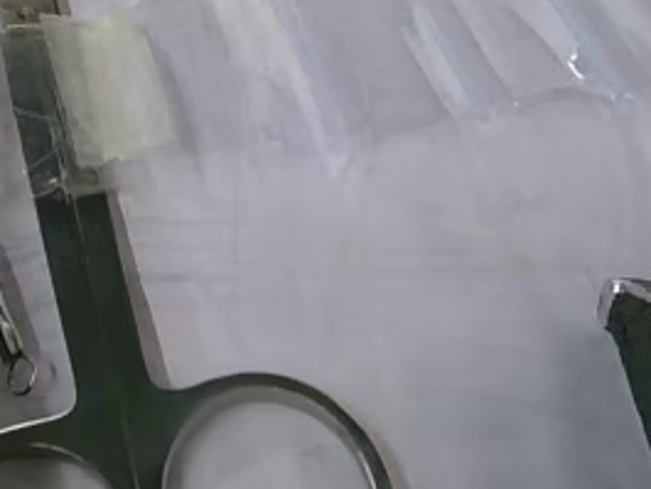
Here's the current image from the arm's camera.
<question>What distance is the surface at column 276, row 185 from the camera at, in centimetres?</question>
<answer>It's roughly 11.8 cm from the lens.</answer>
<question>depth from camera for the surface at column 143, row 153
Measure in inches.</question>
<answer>Roughly 4.6 in from the viewpoint.</answer>
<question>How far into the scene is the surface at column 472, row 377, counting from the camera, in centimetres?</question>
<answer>Around 10.6 cm.</answer>
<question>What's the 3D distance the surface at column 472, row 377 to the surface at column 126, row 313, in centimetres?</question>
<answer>Roughly 3.8 cm in a straight line.</answer>
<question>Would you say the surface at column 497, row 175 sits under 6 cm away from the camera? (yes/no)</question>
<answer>no</answer>
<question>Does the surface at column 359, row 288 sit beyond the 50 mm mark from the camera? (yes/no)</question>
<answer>yes</answer>
